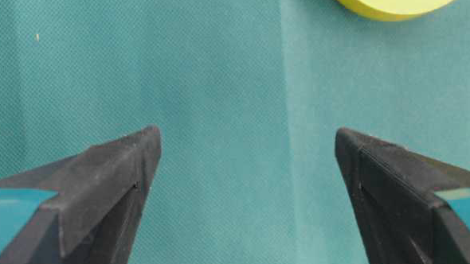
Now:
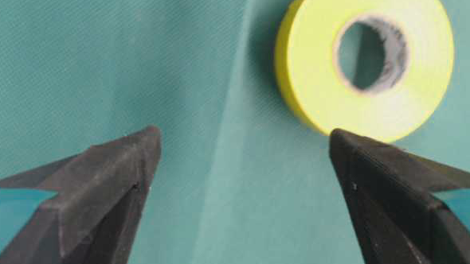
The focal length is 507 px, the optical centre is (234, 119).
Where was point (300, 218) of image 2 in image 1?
[383, 105]
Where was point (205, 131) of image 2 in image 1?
[270, 46]
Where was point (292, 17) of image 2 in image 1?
out of view
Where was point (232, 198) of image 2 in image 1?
[311, 101]
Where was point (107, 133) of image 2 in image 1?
[184, 70]
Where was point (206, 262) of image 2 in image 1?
[304, 165]
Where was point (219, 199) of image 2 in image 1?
[300, 105]
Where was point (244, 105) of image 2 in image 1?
[298, 13]
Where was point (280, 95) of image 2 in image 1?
out of view
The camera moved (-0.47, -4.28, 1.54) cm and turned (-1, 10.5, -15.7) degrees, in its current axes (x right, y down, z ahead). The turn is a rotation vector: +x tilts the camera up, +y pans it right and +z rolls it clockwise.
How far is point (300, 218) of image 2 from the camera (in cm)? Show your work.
Same point in image 1: (383, 105)
Lens distortion: small
Without the rotation = (383, 105) rotated by (1, -10.5, 15.7) degrees = (287, 124)
Shift in y = 124 - 218 = -94 px
Pixels from centre = 124 - 119 = 5 px
Depth = (focal length * move down - pixels from centre * move ahead) / shift = (507 * (-4.28) - 5 * 1.54) / (-94) = (-2169.96 - 7.7) / (-94) = -2177.66 / (-94) = 23.2 cm
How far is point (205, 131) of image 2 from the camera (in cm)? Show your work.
Same point in image 1: (270, 46)
Lens distortion: small
Without the rotation = (270, 46) rotated by (1, -10.5, 15.7) degrees = (198, 37)
Shift in y = 37 - 131 = -94 px
Pixels from centre = 37 - 119 = -82 px
Depth = (focal length * move down - pixels from centre * move ahead) / shift = (507 * (-4.28) - (-82) * 1.54) / (-94) = (-2169.96 - (-126.28)) / (-94) = -2043.68 / (-94) = 21.7 cm
